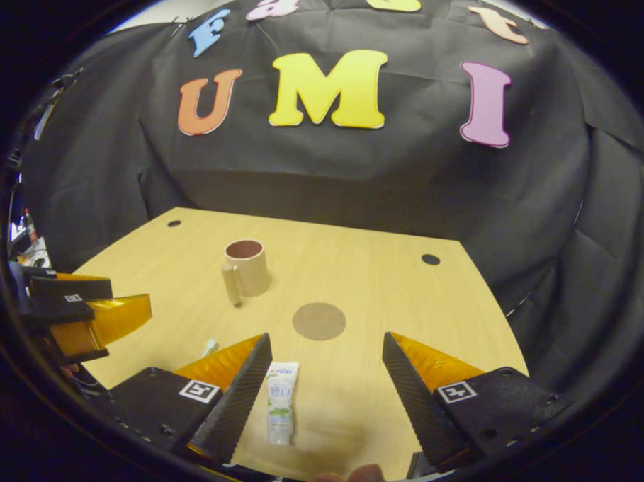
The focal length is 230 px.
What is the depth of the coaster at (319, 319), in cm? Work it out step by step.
Actual size ≈ 9.2 cm
Edge pixels: (292, 321), (346, 321)
Size in the image = 346 − 292 = 54 px
Distance = focal length × actual size / size in the image = 230 × 9.2 / 54 = 39.2 cm
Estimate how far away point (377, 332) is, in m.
0.349
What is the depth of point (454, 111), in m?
0.470
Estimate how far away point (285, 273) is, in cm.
48.0
